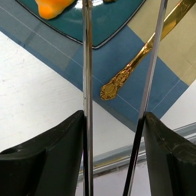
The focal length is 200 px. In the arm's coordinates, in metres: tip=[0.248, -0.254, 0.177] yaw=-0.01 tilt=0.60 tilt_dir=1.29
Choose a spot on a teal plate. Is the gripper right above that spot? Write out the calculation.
Teal plate: pixel (110, 17)
Spot straight below the gripper: (99, 71)
Gap right in the picture ≈ 0.015 m
Gap up in the picture ≈ 0.076 m
Picture right, in the arm's axes = (cos(yaw), sin(yaw)) = (cos(-0.01), sin(-0.01)) = (1.000, -0.010)
Picture up, in the arm's axes = (-sin(yaw), cos(yaw)) = (0.010, 1.000)
Move = gap right * picture right + gap up * picture up = 0.015 * (1.000, -0.010) + 0.076 * (0.010, 1.000) = (0.016, 0.076) m
New position = tip + move = (0.248, -0.254) + (0.016, 0.076) = (0.264, -0.178) m
Distance to move = sqrt(0.016^2 + 0.076^2) = 0.078 m
Lined up (within 0.02 m)? 0.078 >= 0.02, so no
